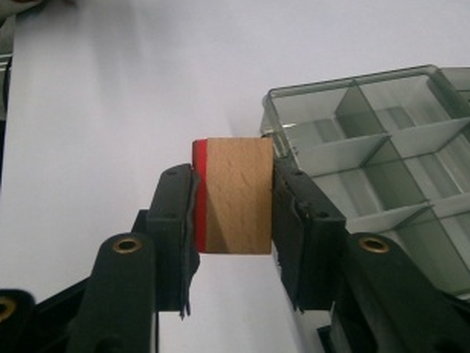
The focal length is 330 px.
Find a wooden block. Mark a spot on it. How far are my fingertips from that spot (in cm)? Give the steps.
Where the fingertips would meet: at (230, 188), depth ≈ 11.2 cm
Wooden block: at (232, 159), depth ≈ 8.9 cm
Ahead = object depth − fingertip depth = 8.9 − 11.2 = -2.3 cm
Right of the fingertips ≈ -0.1 cm
Down from the fingertips ≈ -0.9 cm
Total distance = √(ahead² + right² + down²) = √((-2.3)² + (-0.1)² + (-0.9)²) = 2.5 cm
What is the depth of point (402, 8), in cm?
33.6
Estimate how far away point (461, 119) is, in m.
0.211
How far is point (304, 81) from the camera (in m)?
0.282
